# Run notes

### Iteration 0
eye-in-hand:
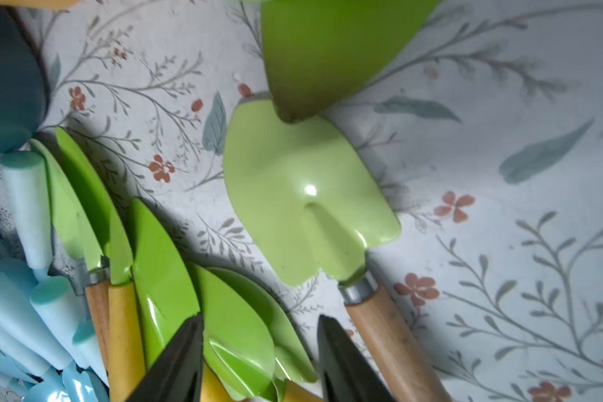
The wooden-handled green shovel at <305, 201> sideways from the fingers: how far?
2cm right

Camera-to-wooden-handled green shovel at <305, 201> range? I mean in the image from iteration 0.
15cm


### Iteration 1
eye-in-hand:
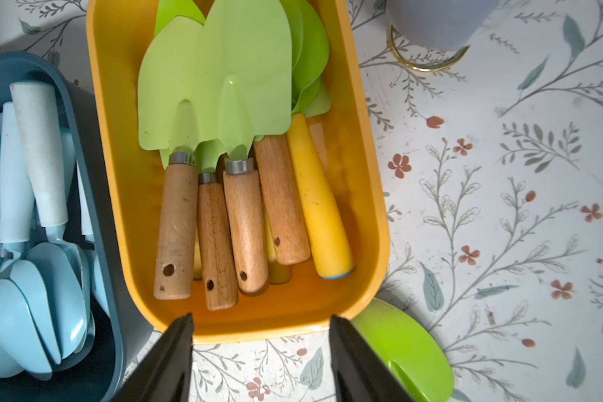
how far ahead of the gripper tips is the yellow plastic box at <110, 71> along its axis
13cm

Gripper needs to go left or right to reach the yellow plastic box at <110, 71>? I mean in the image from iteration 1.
Left

